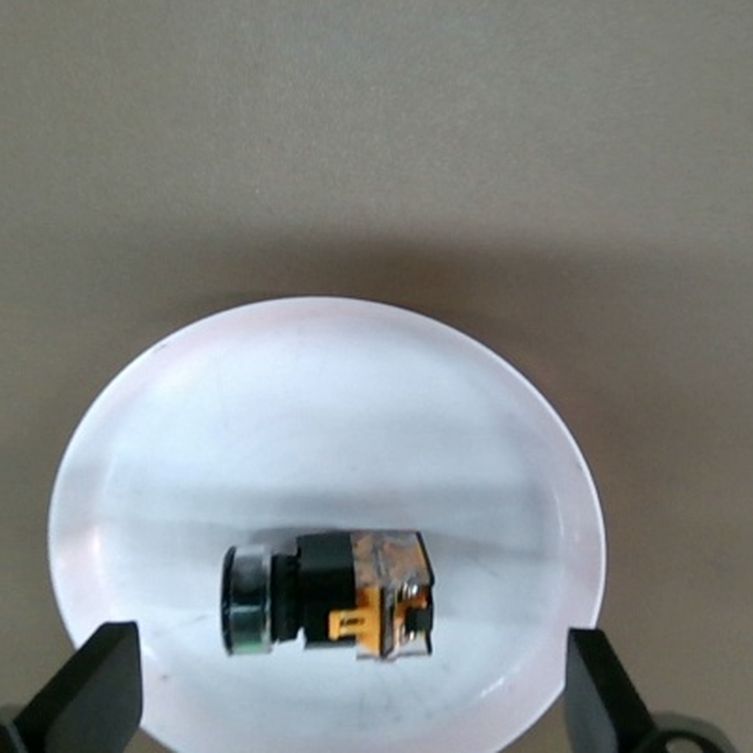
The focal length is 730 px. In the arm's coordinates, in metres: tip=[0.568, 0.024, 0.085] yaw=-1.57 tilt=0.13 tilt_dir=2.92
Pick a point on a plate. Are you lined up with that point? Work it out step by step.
Plate: pixel (330, 399)
Where the gripper would land: (380, 493)
Error right in the picture ~ -0.016 m
Error up in the picture ~ 0.034 m
Picture right, in the arm's axes = (cos(yaw), sin(yaw)) = (cos(-1.57), sin(-1.57)) = (0.001, -1.000)
Picture up, in the arm's axes = (-sin(yaw), cos(yaw)) = (1.000, 0.001)
Move = error right * picture right + error up * picture up = -0.016 * (0.001, -1.000) + 0.034 * (1.000, 0.001) = (0.034, 0.016) m
New position = tip + move = (0.568, 0.024) + (0.034, 0.016) = (0.602, 0.040) m
Length of the move = sqrt(0.034**2 + 0.016**2) = 0.038 m
Lined up (within 0.02 m)? 0.038 >= 0.02, so no
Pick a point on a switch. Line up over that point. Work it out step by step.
Switch: pixel (330, 596)
Where the gripper would land: (380, 493)
Error right in the picture ~ -0.014 m
Error up in the picture ~ -0.020 m
Picture right, in the arm's axes = (cos(yaw), sin(yaw)) = (cos(-1.57), sin(-1.57)) = (0.001, -1.000)
Picture up, in the arm's axes = (-sin(yaw), cos(yaw)) = (1.000, 0.001)
Move = error right * picture right + error up * picture up = -0.014 * (0.001, -1.000) + (-0.020) * (1.000, 0.001) = (-0.020, 0.014) m
New position = tip + move = (0.568, 0.024) + (-0.020, 0.014) = (0.548, 0.038) m
Length of the move = sqrt((-0.020)**2 + 0.014**2) = 0.024 m
Lined up already (within 0.02 m)? 0.024 >= 0.02, so no
